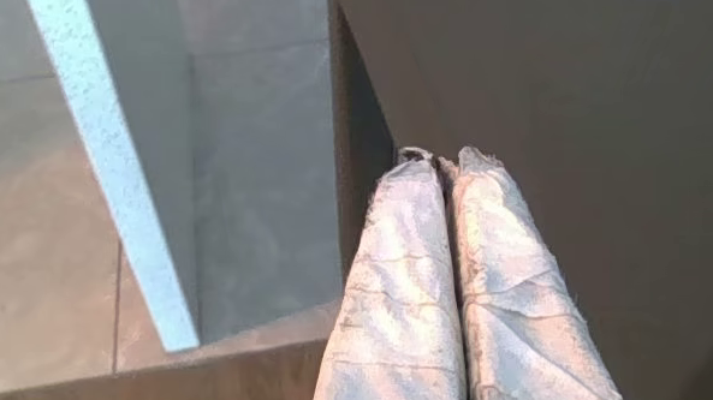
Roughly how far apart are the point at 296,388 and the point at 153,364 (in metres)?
0.174

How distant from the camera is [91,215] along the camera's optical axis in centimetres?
111.0

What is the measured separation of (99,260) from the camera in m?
1.048

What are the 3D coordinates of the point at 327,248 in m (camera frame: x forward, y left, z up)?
(1.063, 0.038, -0.065)

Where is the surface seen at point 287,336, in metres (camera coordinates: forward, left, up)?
(0.956, 0.082, -0.167)

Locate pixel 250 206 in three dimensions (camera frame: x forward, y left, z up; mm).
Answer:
(1119, 148, -9)

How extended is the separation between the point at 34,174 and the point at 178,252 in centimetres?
42.2

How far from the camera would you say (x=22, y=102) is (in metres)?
1.303

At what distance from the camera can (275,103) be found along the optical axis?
1.282 m

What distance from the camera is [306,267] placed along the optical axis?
103.5 centimetres

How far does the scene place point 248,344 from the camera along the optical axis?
948 mm

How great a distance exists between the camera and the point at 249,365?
36.47 inches

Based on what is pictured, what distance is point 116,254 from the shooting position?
1.059 meters

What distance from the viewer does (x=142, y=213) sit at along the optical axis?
30.40 inches
